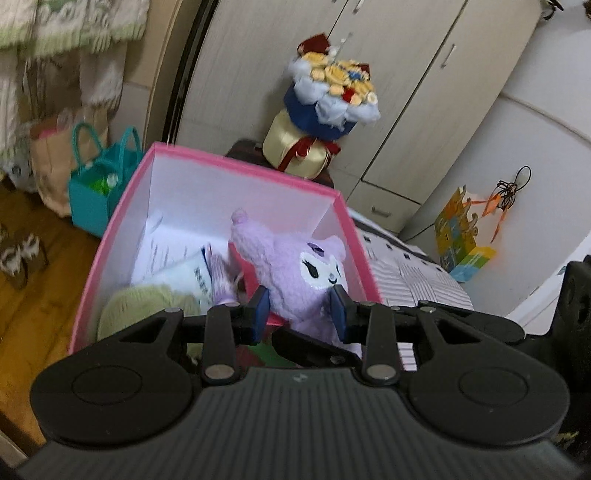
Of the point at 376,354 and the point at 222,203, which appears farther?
the point at 222,203

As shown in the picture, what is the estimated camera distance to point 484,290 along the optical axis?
0.73 metres

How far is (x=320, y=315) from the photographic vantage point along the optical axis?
0.15m

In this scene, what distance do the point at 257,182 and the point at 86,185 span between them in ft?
2.61

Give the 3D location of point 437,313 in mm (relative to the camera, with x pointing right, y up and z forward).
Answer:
(53, -32, 91)

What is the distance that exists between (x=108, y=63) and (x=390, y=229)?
4.566ft

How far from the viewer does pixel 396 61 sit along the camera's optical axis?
0.75 meters

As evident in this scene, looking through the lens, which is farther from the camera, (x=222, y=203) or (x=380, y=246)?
(x=380, y=246)

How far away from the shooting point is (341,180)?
106.3 centimetres

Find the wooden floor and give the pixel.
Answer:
(33, 295)

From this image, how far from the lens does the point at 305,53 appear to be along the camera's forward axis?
0.59 metres

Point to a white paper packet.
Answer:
(173, 254)

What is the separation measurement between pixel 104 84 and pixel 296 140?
754mm

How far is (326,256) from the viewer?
176 mm

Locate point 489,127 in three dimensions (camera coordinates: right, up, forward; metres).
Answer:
(0.793, 0.415, 0.882)

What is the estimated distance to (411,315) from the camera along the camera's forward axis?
0.318 feet

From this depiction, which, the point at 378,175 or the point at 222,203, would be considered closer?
the point at 222,203

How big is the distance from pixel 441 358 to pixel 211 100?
0.93 metres

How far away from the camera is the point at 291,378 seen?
0.193 ft
